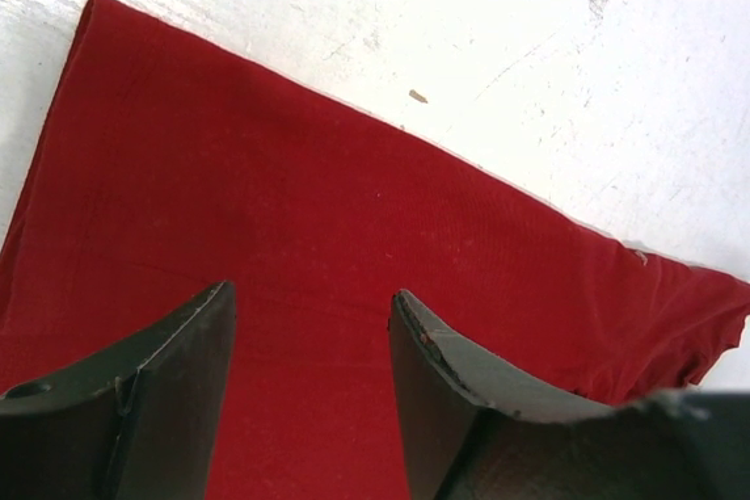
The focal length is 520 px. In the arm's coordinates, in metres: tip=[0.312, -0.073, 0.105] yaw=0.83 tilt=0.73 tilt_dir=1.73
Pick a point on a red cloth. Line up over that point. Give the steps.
Red cloth: at (189, 169)
Spot straight below the gripper: (219, 216)
Offset right in the image ~ -0.011 m
Offset up in the image ~ 0.022 m
Image right, in the arm's axes = (cos(yaw), sin(yaw)) = (cos(0.83), sin(0.83)) = (0.675, 0.738)
Image up, in the arm's axes = (-sin(yaw), cos(yaw)) = (-0.738, 0.675)
Move = offset right * image right + offset up * image up = -0.011 * (0.675, 0.738) + 0.022 * (-0.738, 0.675) = (-0.024, 0.007) m
Goal = tip + move = (0.312, -0.073) + (-0.024, 0.007) = (0.288, -0.066) m
Distance to move = sqrt((-0.024)**2 + 0.007**2) = 0.025 m
Lined up already (within 0.02 m)? 0.025 >= 0.02, so no
